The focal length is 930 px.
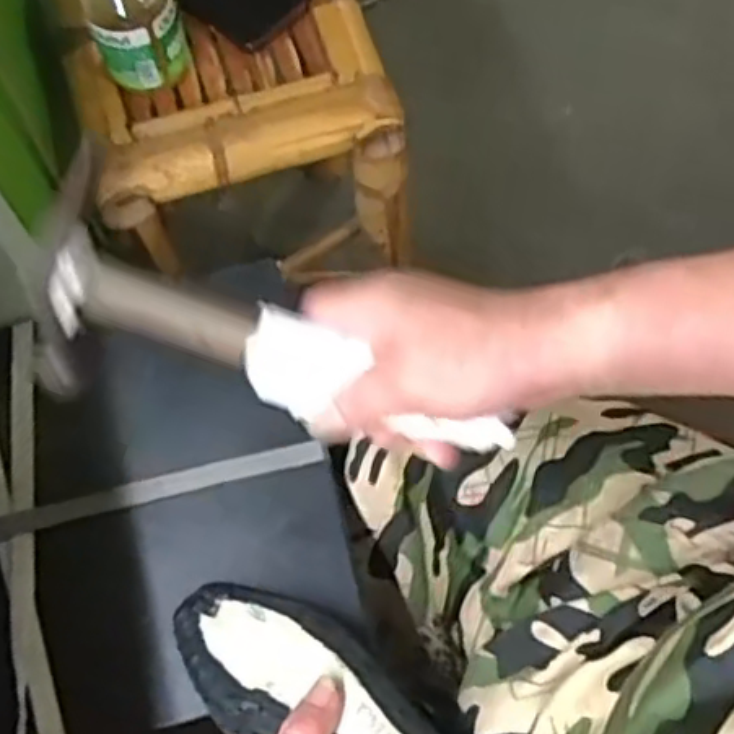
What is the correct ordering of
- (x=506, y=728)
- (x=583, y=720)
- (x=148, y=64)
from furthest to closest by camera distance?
(x=148, y=64)
(x=506, y=728)
(x=583, y=720)

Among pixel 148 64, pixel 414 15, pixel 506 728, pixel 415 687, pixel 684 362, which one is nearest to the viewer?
pixel 684 362

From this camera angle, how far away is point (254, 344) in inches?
16.74

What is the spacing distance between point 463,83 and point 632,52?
264 mm

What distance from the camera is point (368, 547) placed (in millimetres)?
666

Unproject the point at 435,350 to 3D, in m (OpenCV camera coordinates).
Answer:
(0.029, -0.007, 0.396)

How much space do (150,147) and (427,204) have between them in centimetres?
81.2

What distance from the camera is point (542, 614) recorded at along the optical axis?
519 mm

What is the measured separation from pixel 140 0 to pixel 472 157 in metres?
0.840

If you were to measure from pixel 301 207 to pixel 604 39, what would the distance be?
1.771 feet

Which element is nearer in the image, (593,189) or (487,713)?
(487,713)

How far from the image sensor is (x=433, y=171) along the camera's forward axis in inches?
59.17

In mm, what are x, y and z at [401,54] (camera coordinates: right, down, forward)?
(53, -488, 1438)

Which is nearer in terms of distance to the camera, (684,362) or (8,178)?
(684,362)

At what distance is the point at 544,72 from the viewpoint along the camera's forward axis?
1.435 meters

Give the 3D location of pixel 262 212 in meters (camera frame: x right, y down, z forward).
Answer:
(-0.150, -0.223, 1.338)

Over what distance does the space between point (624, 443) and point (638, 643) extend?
15.3cm

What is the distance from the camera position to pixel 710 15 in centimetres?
142.3

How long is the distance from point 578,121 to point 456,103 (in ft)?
0.644

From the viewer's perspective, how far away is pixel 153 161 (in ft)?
2.449

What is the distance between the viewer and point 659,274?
1.258ft

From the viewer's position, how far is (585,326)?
383 millimetres

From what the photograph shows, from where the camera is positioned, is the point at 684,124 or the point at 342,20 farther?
the point at 684,124
